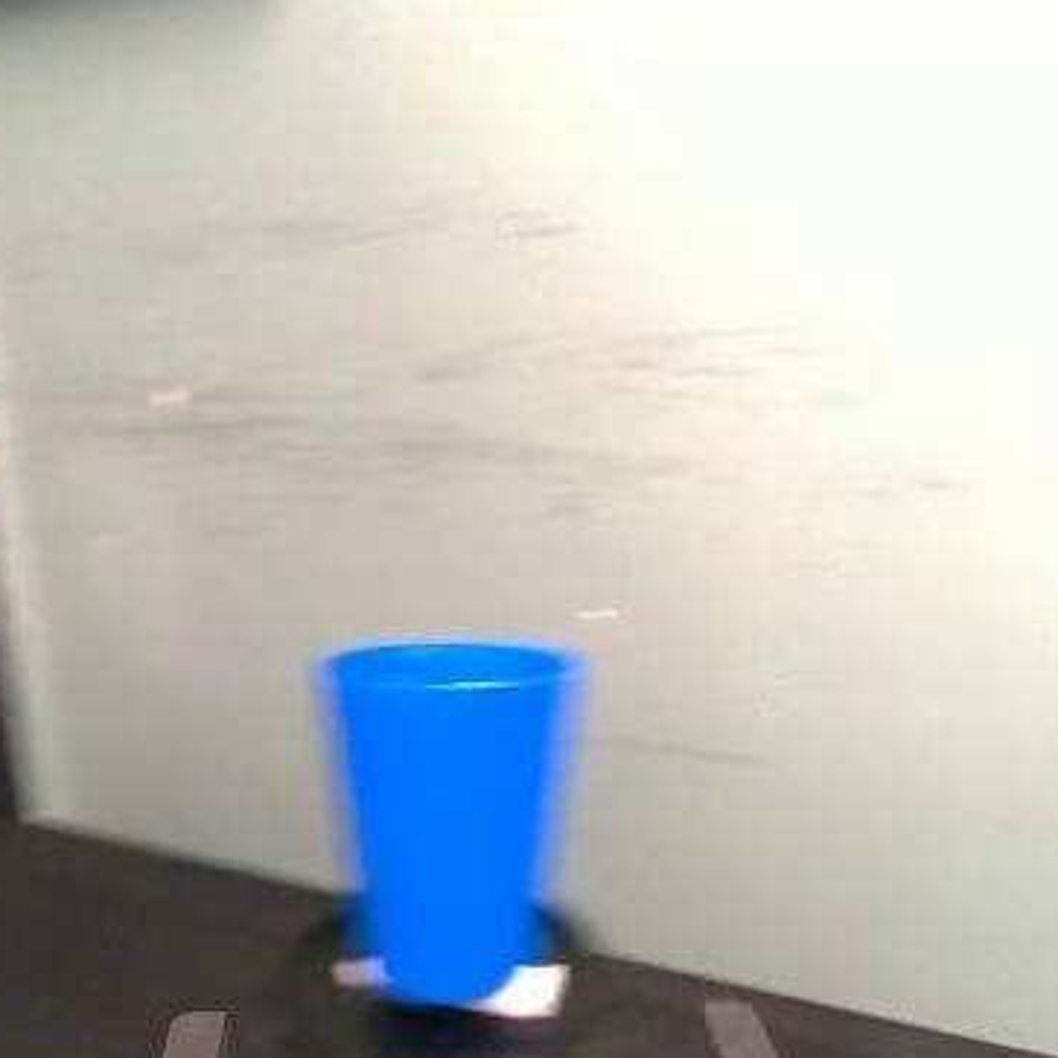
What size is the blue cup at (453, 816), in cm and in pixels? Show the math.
Physical size: about 9.3 cm
Edge pixels: (453, 645), (453, 1004)
Apparent size = 1004 - 645 = 359 px
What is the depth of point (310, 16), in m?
0.684
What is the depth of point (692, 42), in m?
0.593
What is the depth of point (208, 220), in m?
0.764
